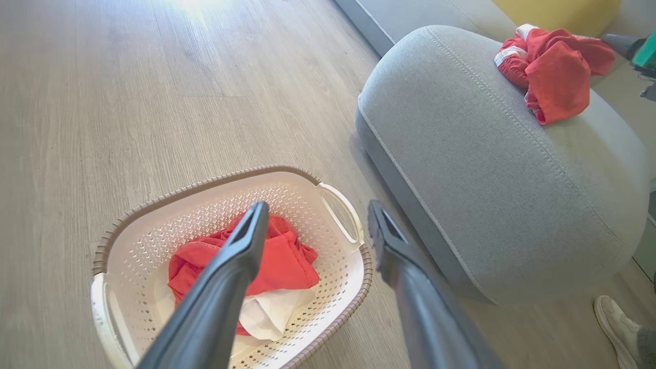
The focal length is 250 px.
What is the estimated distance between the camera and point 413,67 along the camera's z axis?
1.611 feet

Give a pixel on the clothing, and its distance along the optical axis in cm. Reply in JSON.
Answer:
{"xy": [279, 264], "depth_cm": 37.7}

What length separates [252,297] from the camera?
35.4 centimetres

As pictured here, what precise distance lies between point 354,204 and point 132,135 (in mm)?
484

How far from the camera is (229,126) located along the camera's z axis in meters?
0.584

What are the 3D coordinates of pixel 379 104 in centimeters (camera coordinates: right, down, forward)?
(12.0, -16.3, 56.8)

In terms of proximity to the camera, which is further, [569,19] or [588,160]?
[569,19]

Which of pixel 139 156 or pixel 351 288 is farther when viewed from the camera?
pixel 139 156

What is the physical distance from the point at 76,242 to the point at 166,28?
607 mm

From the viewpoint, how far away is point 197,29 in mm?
731

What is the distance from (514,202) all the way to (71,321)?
652mm

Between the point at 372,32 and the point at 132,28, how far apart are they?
2.812 ft

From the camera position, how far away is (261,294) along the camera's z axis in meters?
0.363

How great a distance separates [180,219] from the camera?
1.053ft

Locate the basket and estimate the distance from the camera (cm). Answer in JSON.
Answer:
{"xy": [154, 205], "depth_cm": 28.1}

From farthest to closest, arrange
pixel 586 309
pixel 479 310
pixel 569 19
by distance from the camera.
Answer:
1. pixel 569 19
2. pixel 586 309
3. pixel 479 310

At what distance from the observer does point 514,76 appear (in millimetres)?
415

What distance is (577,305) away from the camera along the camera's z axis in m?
0.752

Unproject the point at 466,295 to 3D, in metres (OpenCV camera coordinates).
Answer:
(0.300, 0.256, 0.532)
